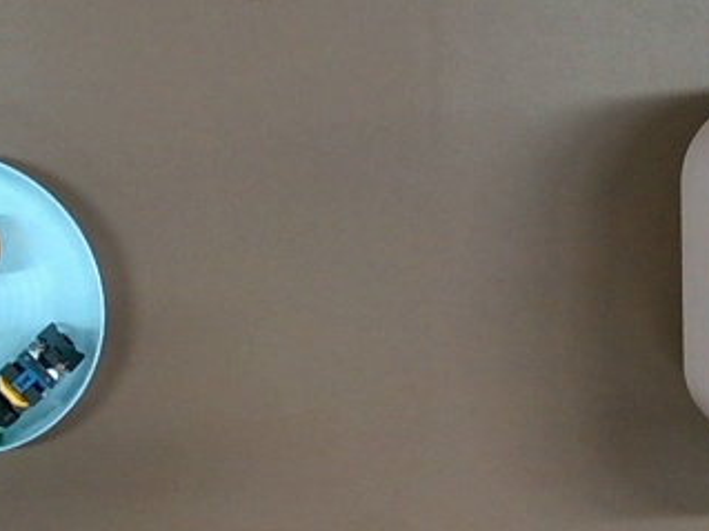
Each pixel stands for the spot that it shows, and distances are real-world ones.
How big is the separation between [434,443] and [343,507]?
0.070m

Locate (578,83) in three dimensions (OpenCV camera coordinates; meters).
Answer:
(0.126, -0.103, 0.505)

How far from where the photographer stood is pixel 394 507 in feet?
1.758

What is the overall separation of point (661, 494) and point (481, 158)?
0.772 ft

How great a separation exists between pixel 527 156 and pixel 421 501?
21.9 centimetres

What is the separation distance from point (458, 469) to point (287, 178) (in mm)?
207

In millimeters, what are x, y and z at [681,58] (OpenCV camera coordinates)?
(183, -115, 505)

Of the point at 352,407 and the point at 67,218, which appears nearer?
the point at 67,218

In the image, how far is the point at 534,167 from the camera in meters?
0.511

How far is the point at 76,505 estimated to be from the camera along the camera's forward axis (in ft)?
1.740

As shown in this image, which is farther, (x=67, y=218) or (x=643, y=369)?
(x=643, y=369)

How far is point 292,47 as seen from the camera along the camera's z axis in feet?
1.631

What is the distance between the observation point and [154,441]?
52.6 cm

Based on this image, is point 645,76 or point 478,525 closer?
point 645,76

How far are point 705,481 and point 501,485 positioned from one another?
12.4 centimetres

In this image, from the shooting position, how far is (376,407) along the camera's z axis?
527 mm

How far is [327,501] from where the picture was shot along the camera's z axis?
0.534m

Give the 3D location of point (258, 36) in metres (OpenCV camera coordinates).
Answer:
(-0.055, -0.130, 0.496)

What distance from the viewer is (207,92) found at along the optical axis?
499 millimetres

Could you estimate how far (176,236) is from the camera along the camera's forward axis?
20.07 inches

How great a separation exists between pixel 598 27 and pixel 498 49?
57 mm
